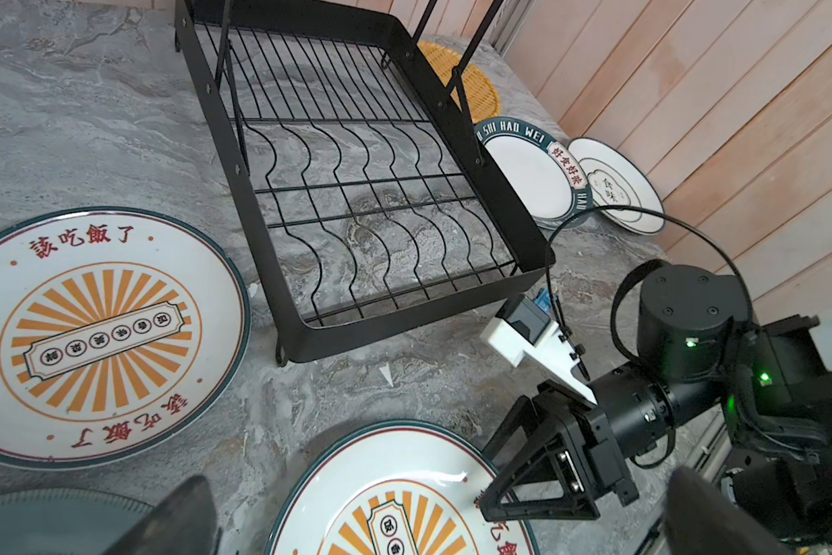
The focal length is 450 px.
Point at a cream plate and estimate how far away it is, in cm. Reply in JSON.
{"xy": [81, 332], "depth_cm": 30.6}
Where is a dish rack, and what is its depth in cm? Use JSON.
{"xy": [391, 231], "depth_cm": 49.2}
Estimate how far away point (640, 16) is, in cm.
76.8
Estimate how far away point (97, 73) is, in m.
0.442
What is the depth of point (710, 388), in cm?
34.1
